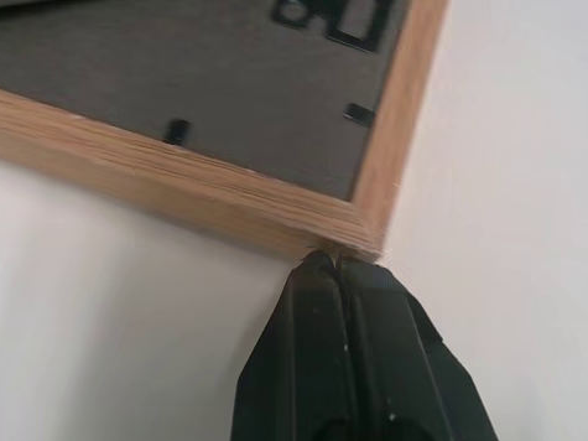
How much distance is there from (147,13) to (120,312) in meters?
0.06

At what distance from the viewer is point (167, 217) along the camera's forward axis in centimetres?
10.5

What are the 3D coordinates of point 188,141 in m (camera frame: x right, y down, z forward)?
(-0.021, -0.016, 0.097)

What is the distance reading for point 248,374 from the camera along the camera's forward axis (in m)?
0.06

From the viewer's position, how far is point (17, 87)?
96mm

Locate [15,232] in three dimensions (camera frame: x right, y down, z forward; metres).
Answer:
(-0.060, 0.003, 0.104)

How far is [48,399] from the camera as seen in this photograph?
0.09 m

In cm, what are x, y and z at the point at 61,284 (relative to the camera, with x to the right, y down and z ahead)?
(-4.9, 1.3, 10.1)

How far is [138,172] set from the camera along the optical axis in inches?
3.43

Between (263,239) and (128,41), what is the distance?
50 mm

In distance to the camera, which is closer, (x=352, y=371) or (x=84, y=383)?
(x=352, y=371)

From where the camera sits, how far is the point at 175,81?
0.10m

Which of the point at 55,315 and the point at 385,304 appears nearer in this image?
the point at 385,304

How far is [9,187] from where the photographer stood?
105 mm

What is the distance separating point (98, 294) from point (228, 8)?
6.8 centimetres

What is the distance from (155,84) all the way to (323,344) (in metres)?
0.07

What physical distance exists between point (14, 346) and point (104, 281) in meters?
0.02

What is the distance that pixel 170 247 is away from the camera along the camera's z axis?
0.10 meters

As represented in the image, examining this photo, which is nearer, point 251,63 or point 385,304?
point 385,304

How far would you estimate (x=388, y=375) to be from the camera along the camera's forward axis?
2.40 inches

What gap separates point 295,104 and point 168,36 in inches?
1.21
